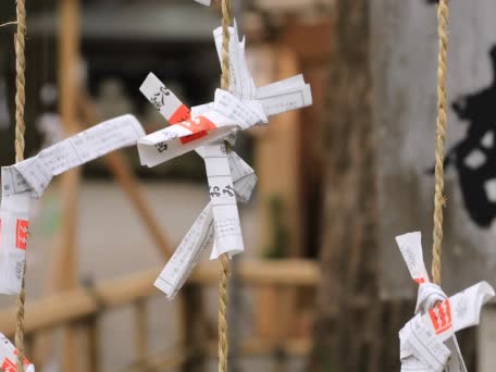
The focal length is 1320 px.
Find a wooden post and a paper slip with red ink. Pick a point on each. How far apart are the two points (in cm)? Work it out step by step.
Wooden post: at (279, 194), depth ~ 339.1 cm
Paper slip with red ink: at (199, 129), depth ~ 77.2 cm
Gap across the image ~ 5.8 cm
Depth gap = 339.1 - 77.2 = 261.9 cm
Total distance = sqrt(gap across the image**2 + depth gap**2) = sqrt(5.8**2 + 261.9**2) = 262.0 cm
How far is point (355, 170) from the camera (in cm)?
182.2
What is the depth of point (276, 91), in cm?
81.6
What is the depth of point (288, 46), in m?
3.12
